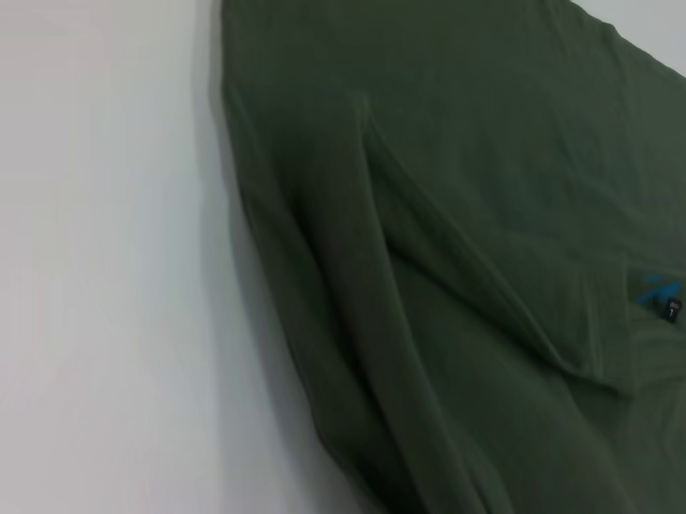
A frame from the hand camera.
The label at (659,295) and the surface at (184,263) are 0.288 m apart.
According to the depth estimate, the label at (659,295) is 0.377 m from the camera.
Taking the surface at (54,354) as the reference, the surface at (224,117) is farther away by 0.076 m.
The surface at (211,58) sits 0.261 m from the camera.
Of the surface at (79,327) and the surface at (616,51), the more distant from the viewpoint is the surface at (616,51).
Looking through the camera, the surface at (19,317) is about 0.174 m away.
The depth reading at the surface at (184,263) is 0.208 m.
